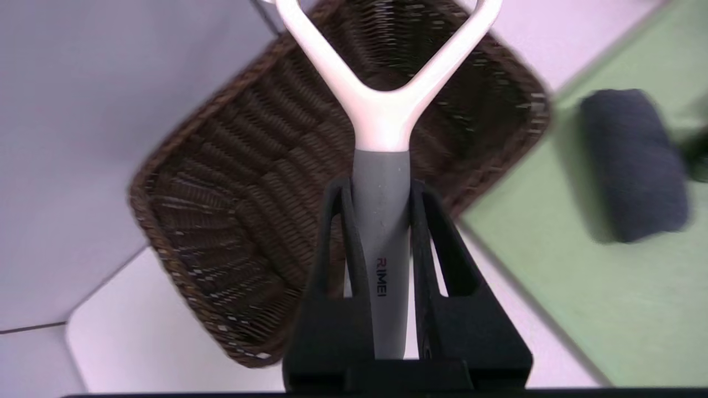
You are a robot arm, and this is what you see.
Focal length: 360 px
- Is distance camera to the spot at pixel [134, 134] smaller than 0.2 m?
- no
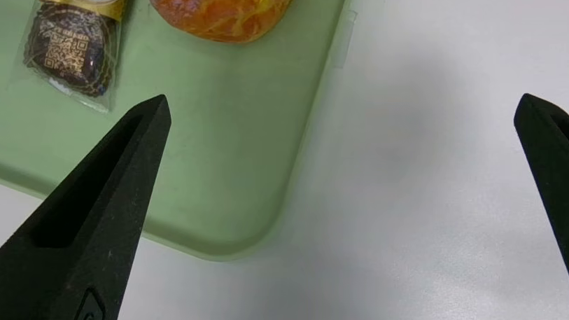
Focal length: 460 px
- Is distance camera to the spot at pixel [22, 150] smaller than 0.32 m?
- yes
